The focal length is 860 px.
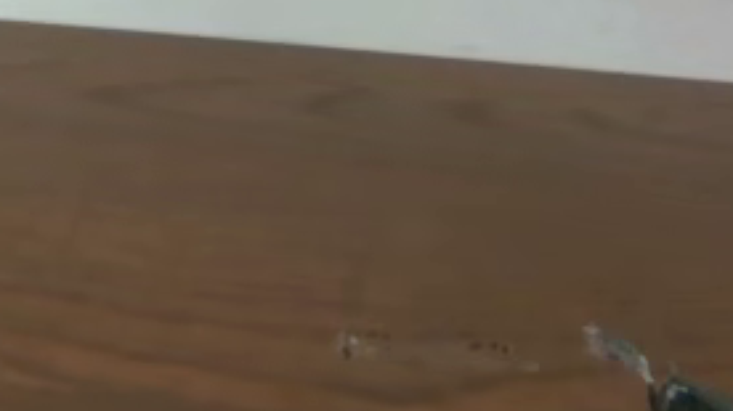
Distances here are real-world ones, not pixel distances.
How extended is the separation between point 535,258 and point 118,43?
320 millimetres

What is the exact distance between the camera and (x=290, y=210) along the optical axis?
44.0 cm

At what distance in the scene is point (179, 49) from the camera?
1.934ft

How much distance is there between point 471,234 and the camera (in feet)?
1.462

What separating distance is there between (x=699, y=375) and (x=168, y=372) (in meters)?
0.214

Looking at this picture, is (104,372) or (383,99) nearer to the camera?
(104,372)

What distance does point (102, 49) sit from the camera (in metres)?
0.574

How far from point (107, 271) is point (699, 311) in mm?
264

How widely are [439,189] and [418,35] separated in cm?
17.9

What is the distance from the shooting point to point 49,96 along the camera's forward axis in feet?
1.658

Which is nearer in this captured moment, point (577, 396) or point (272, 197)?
point (577, 396)

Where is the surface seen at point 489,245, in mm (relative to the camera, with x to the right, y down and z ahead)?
(57, 19, 441)

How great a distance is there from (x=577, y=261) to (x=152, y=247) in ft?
0.665

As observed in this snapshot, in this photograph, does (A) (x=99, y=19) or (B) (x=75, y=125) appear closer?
(B) (x=75, y=125)

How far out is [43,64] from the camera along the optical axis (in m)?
0.543

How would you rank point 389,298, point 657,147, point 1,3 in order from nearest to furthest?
point 389,298 < point 657,147 < point 1,3

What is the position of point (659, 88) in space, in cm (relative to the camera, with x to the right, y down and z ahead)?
(19.3, -8.0, 62.6)

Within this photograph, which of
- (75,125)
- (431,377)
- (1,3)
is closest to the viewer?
(431,377)

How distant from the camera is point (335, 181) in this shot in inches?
18.55

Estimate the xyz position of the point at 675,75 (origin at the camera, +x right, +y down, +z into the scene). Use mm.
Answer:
(209, -91, 644)

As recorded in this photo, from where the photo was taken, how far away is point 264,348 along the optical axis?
35.4 cm

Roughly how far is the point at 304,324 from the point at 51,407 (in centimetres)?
11.1

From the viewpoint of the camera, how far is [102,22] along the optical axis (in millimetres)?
601
